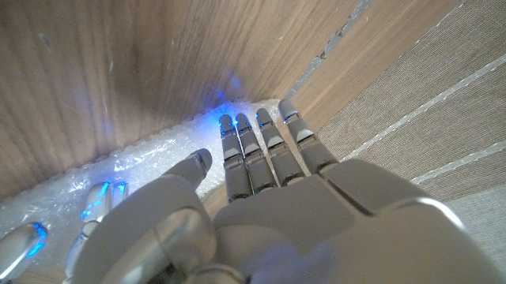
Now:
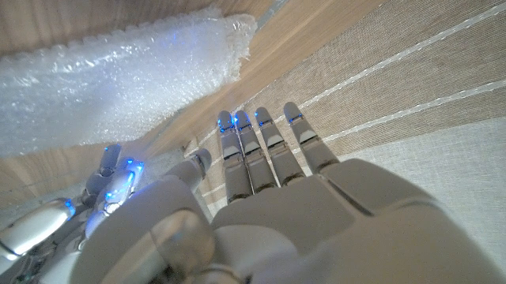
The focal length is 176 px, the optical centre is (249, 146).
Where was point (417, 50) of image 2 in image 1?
[464, 87]
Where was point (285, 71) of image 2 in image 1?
[314, 131]
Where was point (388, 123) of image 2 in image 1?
[460, 170]
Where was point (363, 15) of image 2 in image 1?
[384, 68]
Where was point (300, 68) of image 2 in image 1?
[329, 126]
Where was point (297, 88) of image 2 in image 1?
[331, 145]
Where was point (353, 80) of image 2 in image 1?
[393, 129]
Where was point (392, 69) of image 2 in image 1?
[439, 110]
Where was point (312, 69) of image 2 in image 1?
[343, 124]
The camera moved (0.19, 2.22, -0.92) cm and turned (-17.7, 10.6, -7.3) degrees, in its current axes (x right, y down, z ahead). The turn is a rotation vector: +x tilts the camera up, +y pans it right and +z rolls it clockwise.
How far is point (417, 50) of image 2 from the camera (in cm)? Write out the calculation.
Match in image 1: (464, 87)
Lens distortion: small, but non-square pixels can throw off triangulation
Estimated depth ~ 34.3 cm
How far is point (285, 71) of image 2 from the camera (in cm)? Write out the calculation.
Match in image 1: (314, 131)
Lens distortion: small, but non-square pixels can throw off triangulation
Estimated depth ~ 48.9 cm
